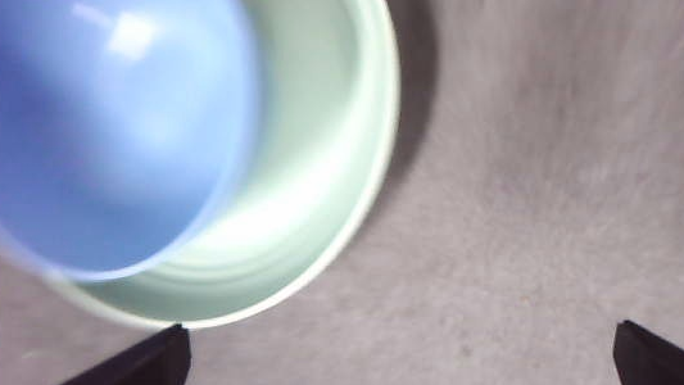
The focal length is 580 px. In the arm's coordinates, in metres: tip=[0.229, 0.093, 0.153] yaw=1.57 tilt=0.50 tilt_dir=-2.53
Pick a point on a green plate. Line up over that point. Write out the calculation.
Green plate: pixel (329, 114)
Where the gripper would land: (491, 281)
Error right in the image ≈ -0.073 m
Error up in the image ≈ 0.072 m
Image right, in the arm's axes = (cos(yaw), sin(yaw)) = (cos(1.57), sin(1.57)) = (0.001, 1.000)
Image up, in the arm's axes = (-sin(yaw), cos(yaw)) = (-1.000, 0.001)
Move = error right × image right + error up × image up = -0.073 × (0.001, 1.000) + 0.072 × (-1.000, 0.001) = (-0.072, -0.073) m
Goal = tip + move = (0.229, 0.093) + (-0.072, -0.073) = (0.157, 0.020) m
Length of the move = √((-0.072)² + (-0.073)²) = 0.103 m
Lined up already (within 0.02 m)? 0.103 ≥ 0.02, so no
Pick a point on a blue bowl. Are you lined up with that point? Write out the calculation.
Blue bowl: pixel (103, 89)
Where the gripper would land: (491, 281)
Error right in the image ≈ -0.179 m
Error up in the image ≈ 0.085 m
Image right, in the arm's axes = (cos(yaw), sin(yaw)) = (cos(1.57), sin(1.57)) = (0.001, 1.000)
Image up, in the arm's axes = (-sin(yaw), cos(yaw)) = (-1.000, 0.001)
Move = error right × image right + error up × image up = -0.179 × (0.001, 1.000) + 0.085 × (-1.000, 0.001) = (-0.085, -0.179) m
Goal = tip + move = (0.229, 0.093) + (-0.085, -0.179) = (0.144, -0.086) m
Length of the move = √((-0.085)² + (-0.179)²) = 0.198 m
Lined up (within 0.02 m)? 0.198 ≥ 0.02, so no
